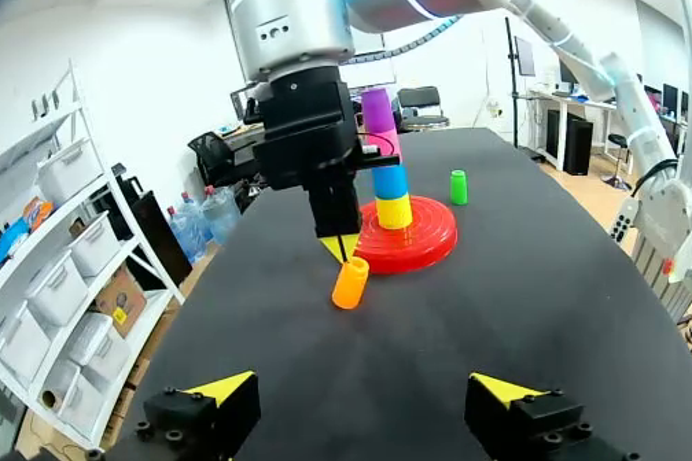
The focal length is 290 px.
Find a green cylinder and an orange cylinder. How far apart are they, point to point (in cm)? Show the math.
Green cylinder: pixel (459, 176), depth: about 43.4 cm
Orange cylinder: pixel (352, 280), depth: about 31.6 cm
Difference in the image plane: about 23.6 cm
Depth difference = 43.4 - 31.6 = 11.8 cm
Straight-line distance = sqrt(difference in the image plane^2 + depth difference^2) = sqrt(23.6^2 + 11.8^2) = 26.4 cm
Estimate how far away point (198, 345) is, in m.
0.323
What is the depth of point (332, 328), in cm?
30.9
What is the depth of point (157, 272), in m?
1.449
